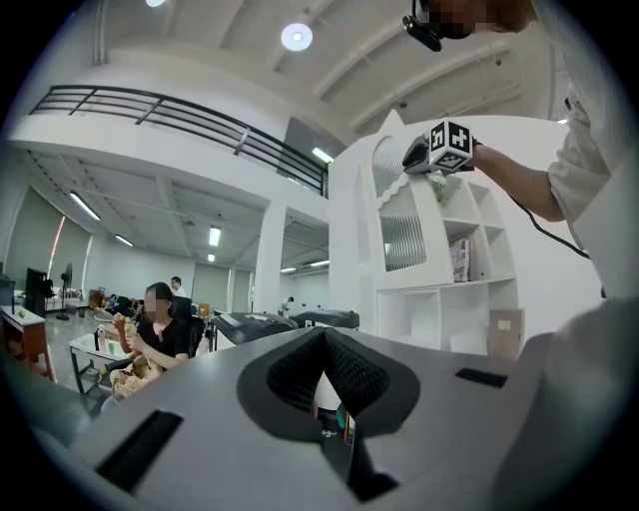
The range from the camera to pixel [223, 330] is 2.3 ft.
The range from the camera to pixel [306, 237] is 11.2 ft.
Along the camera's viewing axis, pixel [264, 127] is 7.3 ft out.
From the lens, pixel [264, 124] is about 7.4 ft away.
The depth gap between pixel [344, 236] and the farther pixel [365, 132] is 6.1 ft.
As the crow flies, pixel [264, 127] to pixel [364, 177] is 9.3 ft.
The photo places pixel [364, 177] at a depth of 2.2 ft.
